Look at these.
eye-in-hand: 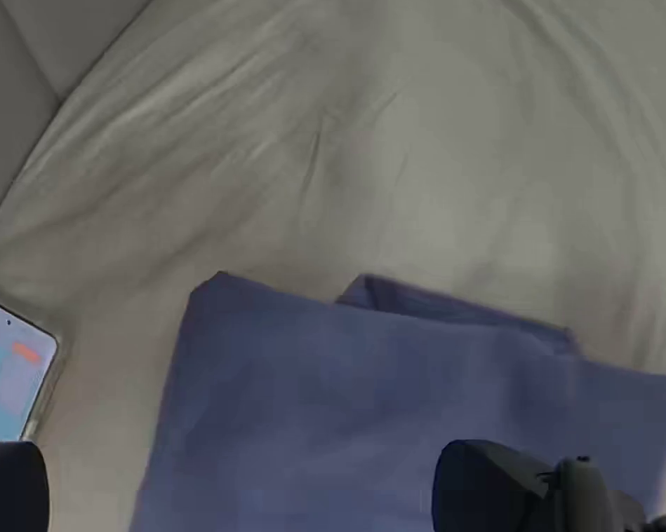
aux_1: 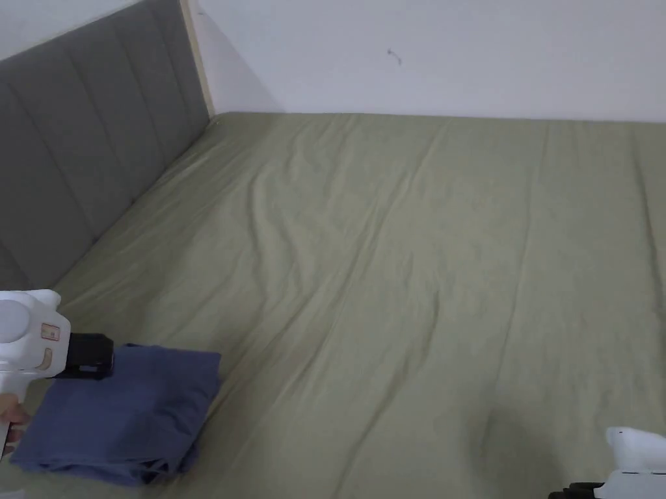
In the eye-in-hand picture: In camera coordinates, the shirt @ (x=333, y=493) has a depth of 15.7 cm.
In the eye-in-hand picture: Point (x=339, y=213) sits 21.4 cm from the camera.
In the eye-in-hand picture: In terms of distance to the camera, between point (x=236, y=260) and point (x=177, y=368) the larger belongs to point (x=236, y=260).
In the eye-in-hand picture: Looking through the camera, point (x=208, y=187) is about 21.2 cm away.
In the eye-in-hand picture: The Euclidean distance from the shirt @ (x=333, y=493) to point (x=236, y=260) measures 12.1 cm.
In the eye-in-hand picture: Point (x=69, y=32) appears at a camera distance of 22.5 cm.
